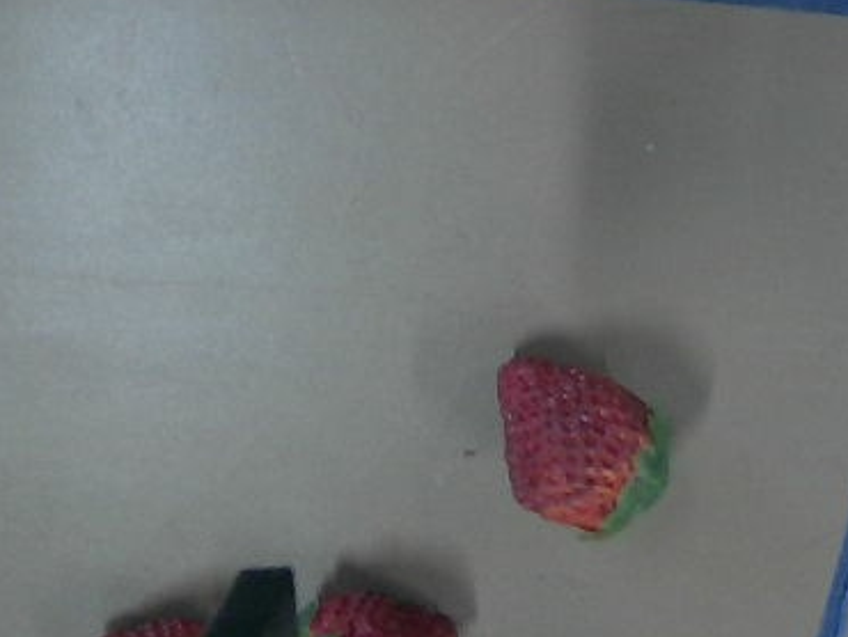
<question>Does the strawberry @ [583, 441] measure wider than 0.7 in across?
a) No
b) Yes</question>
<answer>b)</answer>
